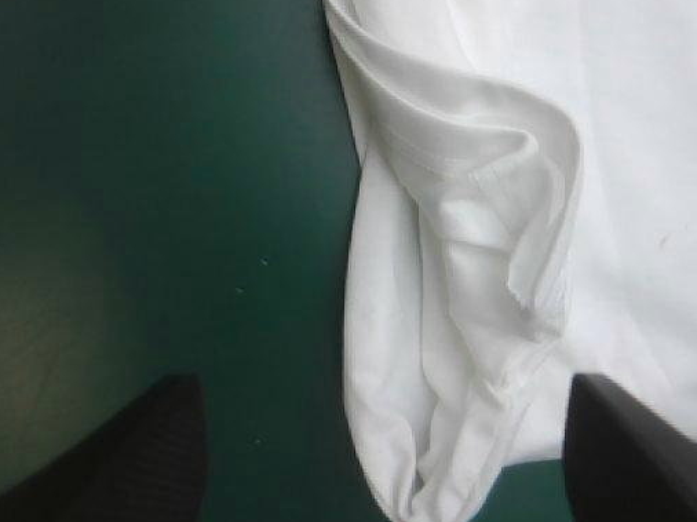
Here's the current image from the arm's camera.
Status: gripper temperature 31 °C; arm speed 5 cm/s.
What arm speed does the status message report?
The reported arm speed is 5 cm/s.
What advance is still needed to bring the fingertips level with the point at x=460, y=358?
0.108m forward.
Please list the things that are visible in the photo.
A crumpled white cloth, a dark green surface and two dark, blurry gripper fingers are visible.
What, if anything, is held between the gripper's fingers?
Nothing appears to be held
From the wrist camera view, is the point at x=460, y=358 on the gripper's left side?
no
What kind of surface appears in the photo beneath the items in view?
The surface is dark green and appears mostly plain, with a few small light specks.
